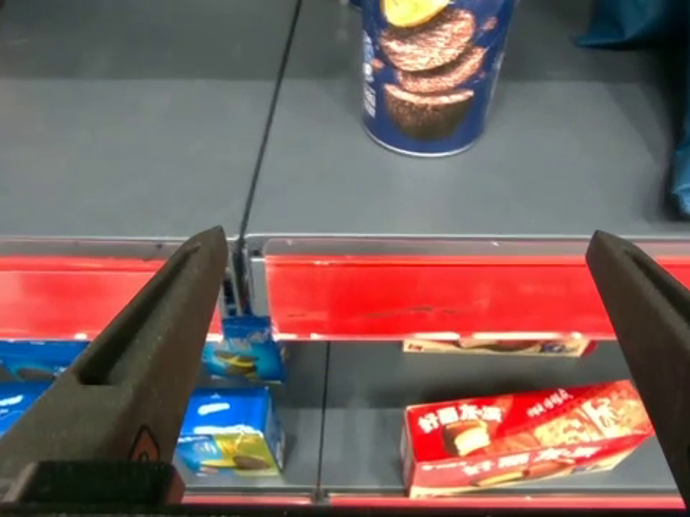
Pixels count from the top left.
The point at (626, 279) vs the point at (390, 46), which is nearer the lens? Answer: The point at (626, 279)
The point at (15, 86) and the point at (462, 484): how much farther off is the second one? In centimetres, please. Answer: ~18.2 centimeters
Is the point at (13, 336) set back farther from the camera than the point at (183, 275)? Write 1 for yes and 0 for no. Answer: 1
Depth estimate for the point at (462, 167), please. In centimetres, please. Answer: ~23.7 centimeters
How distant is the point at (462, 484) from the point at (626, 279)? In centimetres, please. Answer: ~44.8 centimeters
